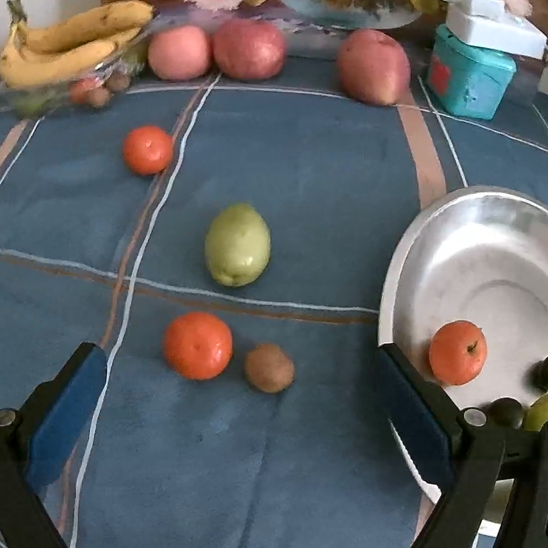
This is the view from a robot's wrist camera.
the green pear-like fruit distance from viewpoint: 7.2 inches
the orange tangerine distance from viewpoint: 6.3 inches
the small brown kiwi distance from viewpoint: 6.2 inches
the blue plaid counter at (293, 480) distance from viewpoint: 5.6 inches
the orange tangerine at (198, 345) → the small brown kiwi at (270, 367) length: 1.4 inches
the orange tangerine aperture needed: 1.4 inches
